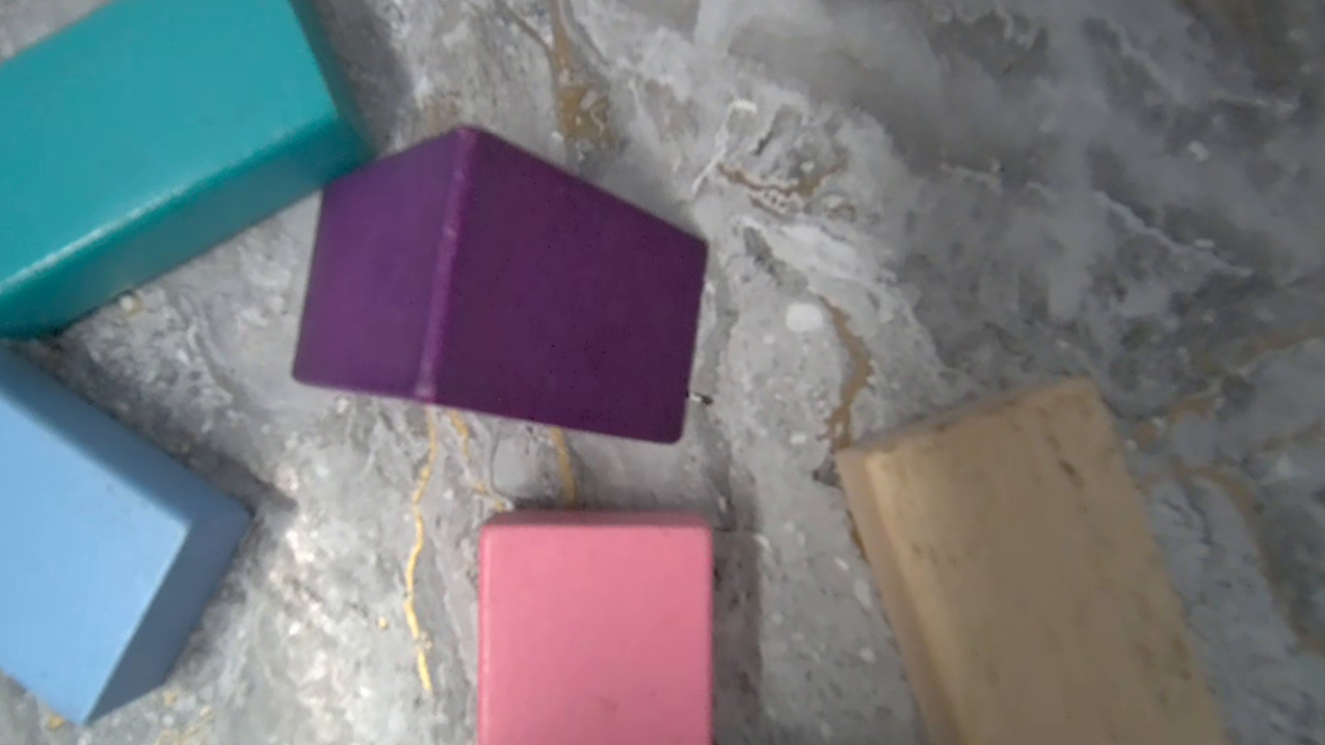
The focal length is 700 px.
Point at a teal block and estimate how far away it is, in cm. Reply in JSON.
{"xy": [169, 118], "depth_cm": 8.9}
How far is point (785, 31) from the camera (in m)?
0.10
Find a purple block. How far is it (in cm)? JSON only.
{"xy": [502, 292], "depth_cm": 7.8}
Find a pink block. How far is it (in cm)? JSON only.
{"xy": [592, 586], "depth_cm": 8.5}
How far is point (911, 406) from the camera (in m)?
0.10
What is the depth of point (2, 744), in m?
0.10
